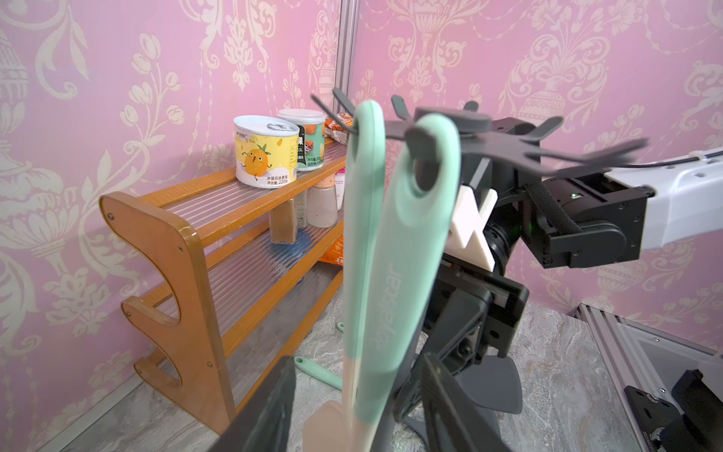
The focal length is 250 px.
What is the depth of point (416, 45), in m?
0.60
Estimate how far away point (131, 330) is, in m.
0.38
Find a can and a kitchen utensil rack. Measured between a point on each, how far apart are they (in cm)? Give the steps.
Can: at (267, 137), depth ≈ 27.7 cm
Kitchen utensil rack: at (189, 305), depth ≈ 22.4 cm
Gap in the image plane ≈ 16.3 cm
Depth gap = 27.7 − 22.4 = 5.3 cm
Distance = √(gap in the image plane² + depth gap²) = √(16.3² + 5.3²) = 17.1 cm
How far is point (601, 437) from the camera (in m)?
0.39
